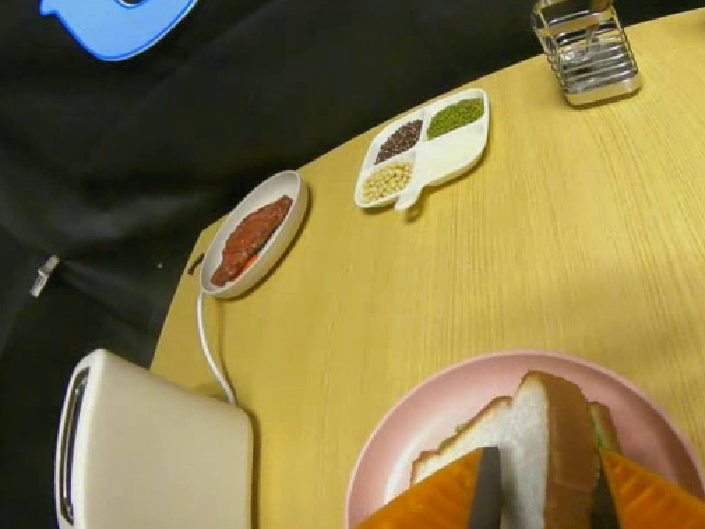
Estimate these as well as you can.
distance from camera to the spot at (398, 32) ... 52.1 cm.
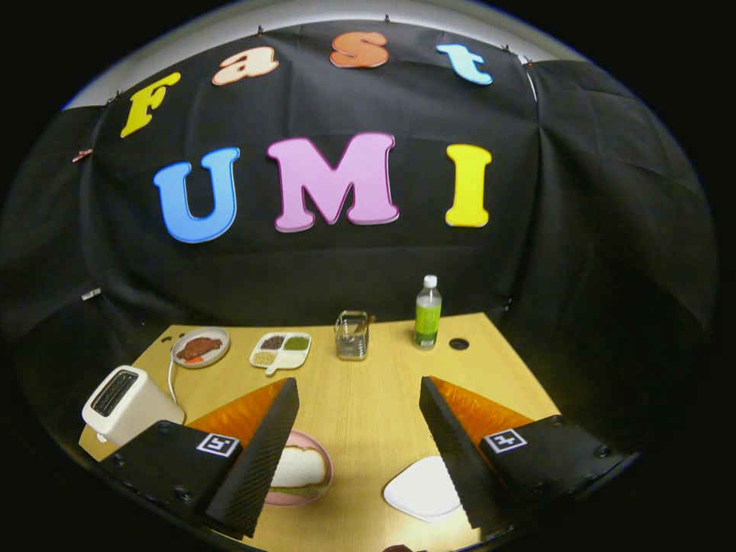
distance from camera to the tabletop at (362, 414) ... 40.5 cm.
